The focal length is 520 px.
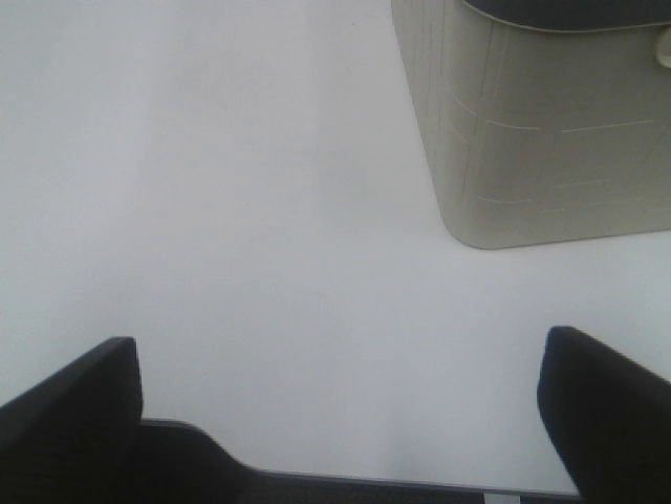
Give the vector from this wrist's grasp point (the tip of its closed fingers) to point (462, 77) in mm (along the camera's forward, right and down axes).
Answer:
(146, 64, -111)

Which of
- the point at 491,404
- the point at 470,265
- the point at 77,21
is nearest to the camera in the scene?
the point at 491,404

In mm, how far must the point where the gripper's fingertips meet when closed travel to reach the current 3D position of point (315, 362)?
235

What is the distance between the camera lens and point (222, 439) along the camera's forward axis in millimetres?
326

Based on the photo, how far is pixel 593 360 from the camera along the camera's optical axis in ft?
0.328

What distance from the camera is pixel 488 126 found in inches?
10.87

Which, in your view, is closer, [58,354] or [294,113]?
[58,354]

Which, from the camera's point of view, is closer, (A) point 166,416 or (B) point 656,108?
(B) point 656,108

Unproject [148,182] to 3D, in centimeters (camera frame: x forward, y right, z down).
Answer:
(43.6, -15.5, -4.3)

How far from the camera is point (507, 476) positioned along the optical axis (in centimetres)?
30.8

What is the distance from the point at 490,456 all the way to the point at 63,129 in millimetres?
433

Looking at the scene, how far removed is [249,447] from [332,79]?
0.326 meters

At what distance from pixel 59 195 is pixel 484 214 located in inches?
13.22

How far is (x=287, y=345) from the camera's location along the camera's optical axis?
0.356 m

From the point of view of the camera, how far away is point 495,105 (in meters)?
0.262

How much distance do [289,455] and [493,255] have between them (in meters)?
0.196

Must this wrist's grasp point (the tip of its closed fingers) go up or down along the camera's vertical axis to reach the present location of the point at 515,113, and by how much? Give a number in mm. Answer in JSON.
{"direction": "up", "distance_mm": 91}

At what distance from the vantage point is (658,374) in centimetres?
33.3

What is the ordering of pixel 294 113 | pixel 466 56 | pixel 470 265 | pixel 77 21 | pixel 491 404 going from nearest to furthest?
pixel 466 56 → pixel 491 404 → pixel 470 265 → pixel 294 113 → pixel 77 21

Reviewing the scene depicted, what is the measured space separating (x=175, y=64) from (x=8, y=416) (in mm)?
479

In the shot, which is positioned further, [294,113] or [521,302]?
[294,113]

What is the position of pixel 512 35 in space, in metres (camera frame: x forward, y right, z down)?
(0.223, 0.074, -0.084)

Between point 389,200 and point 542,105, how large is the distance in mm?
174

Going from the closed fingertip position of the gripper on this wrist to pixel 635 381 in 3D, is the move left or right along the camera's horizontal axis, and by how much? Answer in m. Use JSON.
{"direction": "right", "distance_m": 0.052}

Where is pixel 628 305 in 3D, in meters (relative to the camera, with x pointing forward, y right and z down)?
(0.359, 0.198, 0.048)

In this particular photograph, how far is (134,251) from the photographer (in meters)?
0.401

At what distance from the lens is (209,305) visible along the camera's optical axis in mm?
375
